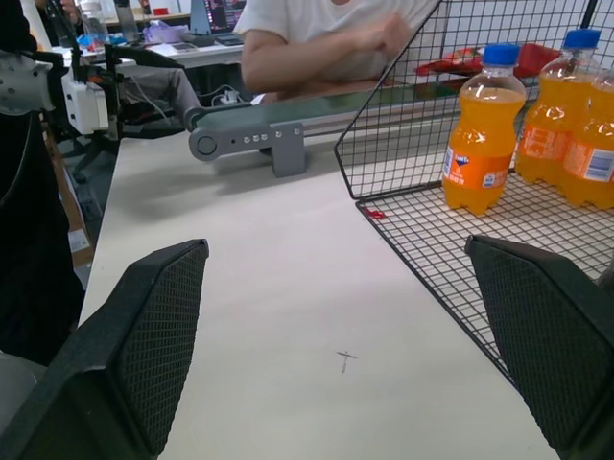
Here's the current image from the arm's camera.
Say the depth of the spot at pixel (498, 52). 13.7 inches
Determine whether the spot at pixel (568, 187) or the spot at pixel (249, 318) is closer to the camera. the spot at pixel (249, 318)
Is the spot at pixel (531, 395) less than 2 inches out from the lens? Answer yes or no. no
